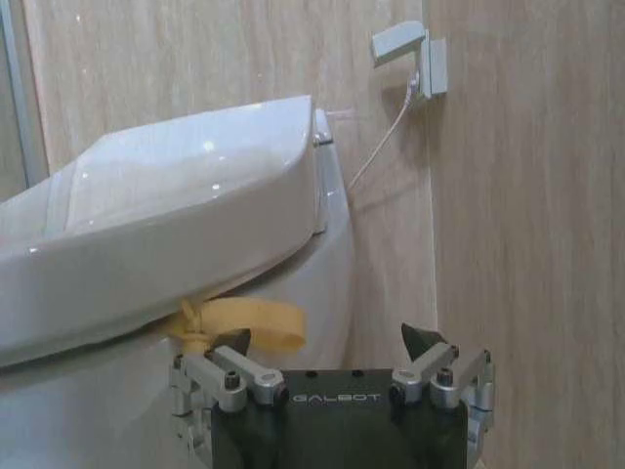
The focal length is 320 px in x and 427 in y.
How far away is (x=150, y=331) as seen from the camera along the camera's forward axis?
209 mm

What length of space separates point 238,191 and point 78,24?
739mm

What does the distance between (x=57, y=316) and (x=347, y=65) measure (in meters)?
0.628

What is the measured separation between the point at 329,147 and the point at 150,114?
409 mm

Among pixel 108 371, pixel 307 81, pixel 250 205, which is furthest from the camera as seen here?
pixel 307 81

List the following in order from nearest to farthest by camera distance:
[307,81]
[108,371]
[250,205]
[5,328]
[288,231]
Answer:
[5,328]
[108,371]
[250,205]
[288,231]
[307,81]

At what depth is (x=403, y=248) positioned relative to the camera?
0.697 metres

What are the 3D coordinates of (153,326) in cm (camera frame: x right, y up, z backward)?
(-10.8, -4.3, -21.0)

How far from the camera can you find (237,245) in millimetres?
236

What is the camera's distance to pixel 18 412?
0.584 feet

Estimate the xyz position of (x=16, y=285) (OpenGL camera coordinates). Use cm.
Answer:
(-15.6, -1.8, -16.3)

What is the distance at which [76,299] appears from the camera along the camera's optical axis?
0.577ft

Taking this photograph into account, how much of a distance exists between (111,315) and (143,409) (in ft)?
0.179

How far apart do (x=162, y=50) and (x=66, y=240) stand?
621mm

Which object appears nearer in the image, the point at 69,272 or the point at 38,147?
the point at 69,272

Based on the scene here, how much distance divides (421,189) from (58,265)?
640 mm

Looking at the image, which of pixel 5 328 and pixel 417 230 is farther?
pixel 417 230

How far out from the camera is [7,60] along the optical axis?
0.717 meters

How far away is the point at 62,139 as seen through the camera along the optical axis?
0.700 m

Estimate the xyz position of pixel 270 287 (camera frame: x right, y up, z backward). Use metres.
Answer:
(-0.041, -0.033, -0.295)

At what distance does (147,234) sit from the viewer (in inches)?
7.49

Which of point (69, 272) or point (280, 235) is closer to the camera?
point (69, 272)

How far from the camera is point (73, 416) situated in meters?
0.188
